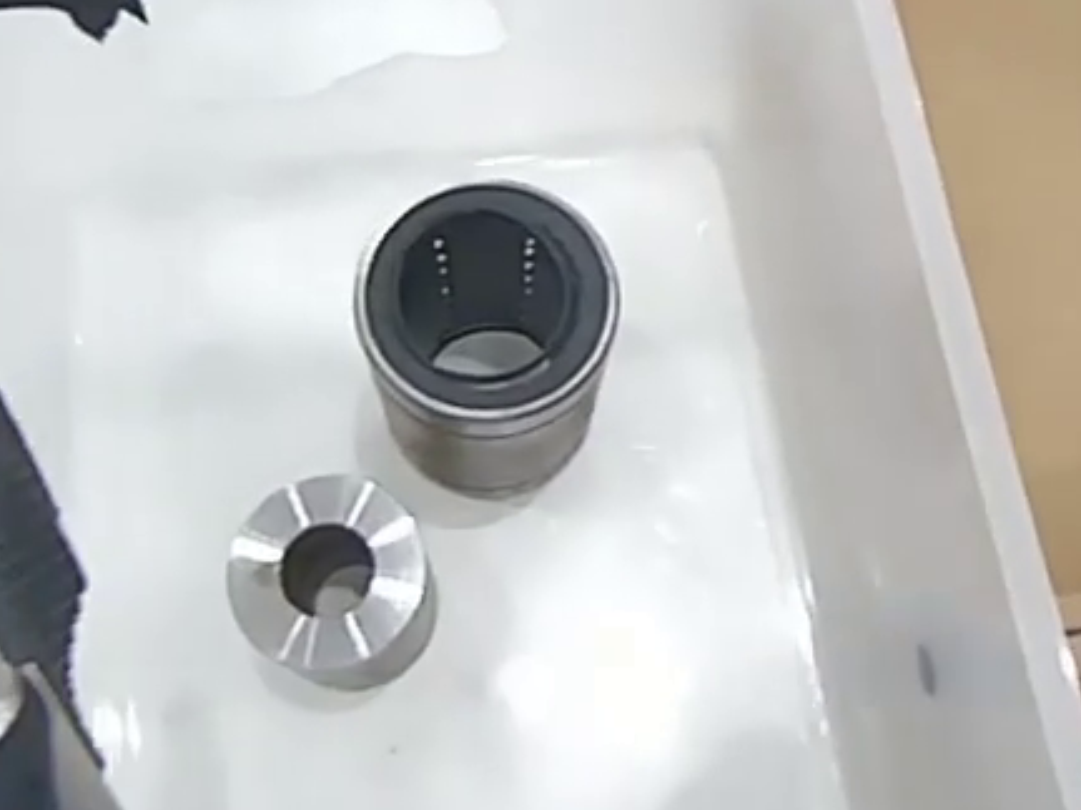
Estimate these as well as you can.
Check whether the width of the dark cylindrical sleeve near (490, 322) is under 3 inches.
yes
